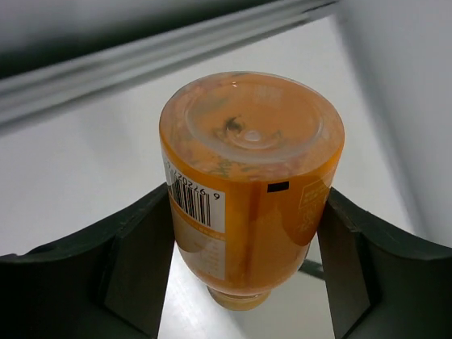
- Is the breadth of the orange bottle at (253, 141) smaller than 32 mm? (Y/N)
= N.
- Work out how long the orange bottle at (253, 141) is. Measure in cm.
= 8.5
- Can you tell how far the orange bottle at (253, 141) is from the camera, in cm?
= 9.8
